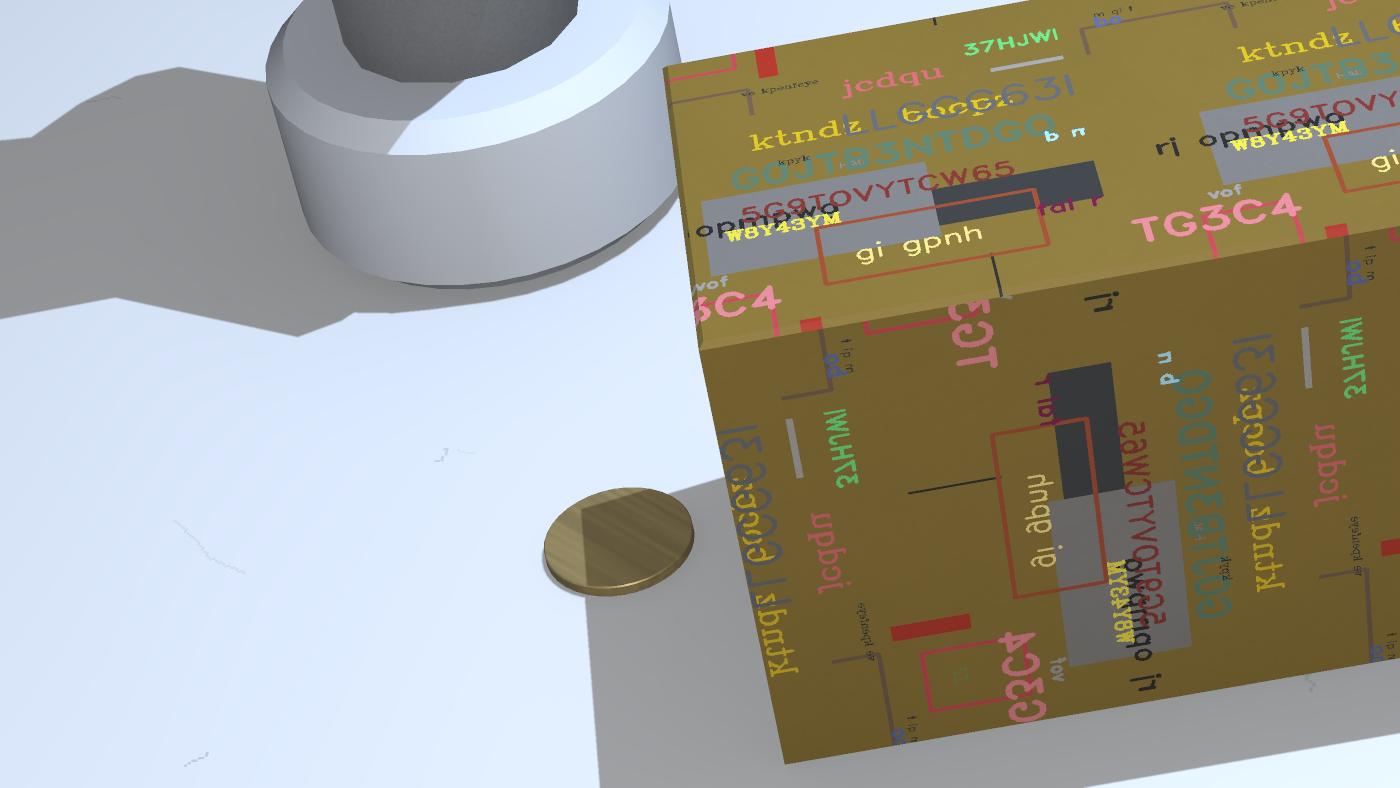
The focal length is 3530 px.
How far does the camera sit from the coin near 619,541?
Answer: 21.2 inches from the camera.
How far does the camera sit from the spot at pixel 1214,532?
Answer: 18.8 inches from the camera.
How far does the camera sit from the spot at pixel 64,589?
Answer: 21.8 inches from the camera.
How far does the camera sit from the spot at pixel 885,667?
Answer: 19.2 inches from the camera.
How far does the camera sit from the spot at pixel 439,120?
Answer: 22.7 inches from the camera.
